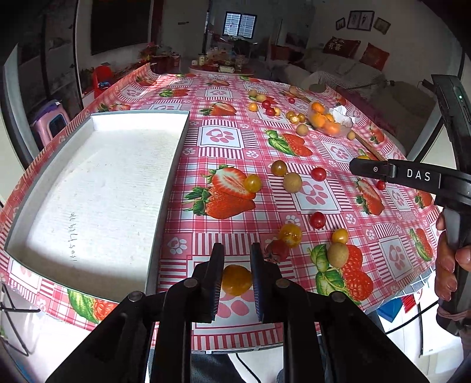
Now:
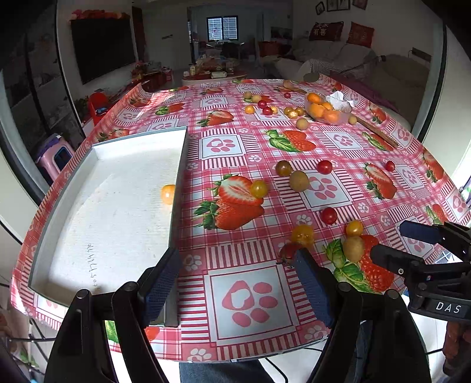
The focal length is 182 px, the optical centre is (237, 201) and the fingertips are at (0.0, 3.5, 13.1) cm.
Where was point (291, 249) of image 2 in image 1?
[278, 247]
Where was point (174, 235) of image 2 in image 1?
[163, 216]
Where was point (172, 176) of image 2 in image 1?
[167, 157]
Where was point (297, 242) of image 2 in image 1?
[285, 241]
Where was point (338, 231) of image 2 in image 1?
[324, 236]
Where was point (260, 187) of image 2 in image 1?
[255, 182]
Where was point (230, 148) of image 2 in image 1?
[229, 141]
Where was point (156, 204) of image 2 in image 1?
[146, 182]
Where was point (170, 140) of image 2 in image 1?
[170, 123]
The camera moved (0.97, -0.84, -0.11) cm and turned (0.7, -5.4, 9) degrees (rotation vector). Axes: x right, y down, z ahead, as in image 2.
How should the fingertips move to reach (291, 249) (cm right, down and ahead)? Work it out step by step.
Same point in image 1: (278, 247)
Lens distortion: too large to triangulate
Estimated depth ≈ 15.6 cm
Right of the camera ≈ 4.9 cm
Down from the camera ≈ 4.4 cm
From the fingertips = (right, down, depth) - fingertips = (4.9, 4.4, 15.6) - (0.0, 3.5, 13.1) = (4.9, 0.9, 2.5) cm
Would closing now pinch that exact spot? no
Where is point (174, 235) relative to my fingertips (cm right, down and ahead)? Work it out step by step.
Same point in image 1: (163, 216)
Lens distortion: small
Without the rotation = (163, 216) rotated by (-0.7, 5.4, -9) degrees = (185, 227)
Shift in x = 185 - 174 = 11 px
Pixels from centre = 185 - 237 = -52 px
Depth = (focal length · move right - pixels from centre · move ahead) / shift = (182 · 0.97 - (-52) · (-0.11)) / 11 = (176.54 - 5.72) / 11 = 170.82 / 11 = 15.5 cm
Right of the camera ≈ -5.6 cm
Down from the camera ≈ 3.0 cm
From the fingertips = (right, down, depth) - fingertips = (-5.6, 3.0, 15.5) - (0.0, 3.5, 13.1) = (-5.6, -0.5, 2.4) cm
Would closing now pinch that exact spot? no
